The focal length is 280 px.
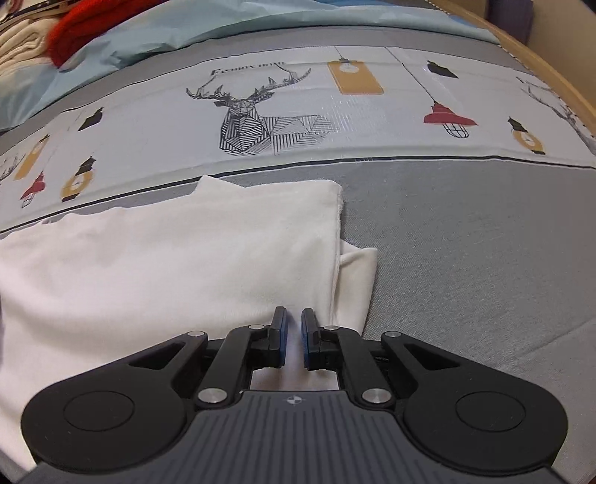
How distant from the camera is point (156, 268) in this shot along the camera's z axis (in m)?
0.169

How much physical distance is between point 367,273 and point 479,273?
0.102m

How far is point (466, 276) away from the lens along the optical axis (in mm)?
183

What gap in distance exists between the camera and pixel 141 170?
266 mm

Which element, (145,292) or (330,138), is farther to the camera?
(330,138)

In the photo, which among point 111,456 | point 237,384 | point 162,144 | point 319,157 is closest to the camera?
point 111,456

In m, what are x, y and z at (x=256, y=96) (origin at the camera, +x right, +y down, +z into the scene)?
(-0.049, -0.197, 0.316)

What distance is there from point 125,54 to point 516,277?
0.843 metres

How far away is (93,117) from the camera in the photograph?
0.368 meters

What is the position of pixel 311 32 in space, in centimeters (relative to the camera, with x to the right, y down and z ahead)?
(3.4, -45.5, 44.8)

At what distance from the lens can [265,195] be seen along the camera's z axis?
18.8 cm

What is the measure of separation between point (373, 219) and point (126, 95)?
0.487 metres

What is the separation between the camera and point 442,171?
0.234 meters

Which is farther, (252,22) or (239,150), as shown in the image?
(252,22)

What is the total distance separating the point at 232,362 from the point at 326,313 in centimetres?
8.1

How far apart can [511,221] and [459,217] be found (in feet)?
0.202

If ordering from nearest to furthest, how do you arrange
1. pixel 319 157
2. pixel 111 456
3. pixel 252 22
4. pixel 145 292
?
pixel 111 456, pixel 145 292, pixel 319 157, pixel 252 22

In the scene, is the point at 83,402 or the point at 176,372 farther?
the point at 176,372

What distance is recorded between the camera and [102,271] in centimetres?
17.2

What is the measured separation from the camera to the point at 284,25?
1.529ft

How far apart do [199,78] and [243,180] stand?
274mm

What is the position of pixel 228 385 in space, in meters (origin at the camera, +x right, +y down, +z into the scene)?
(-0.016, 0.033, 0.061)

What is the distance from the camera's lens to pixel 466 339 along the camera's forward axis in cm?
16.0
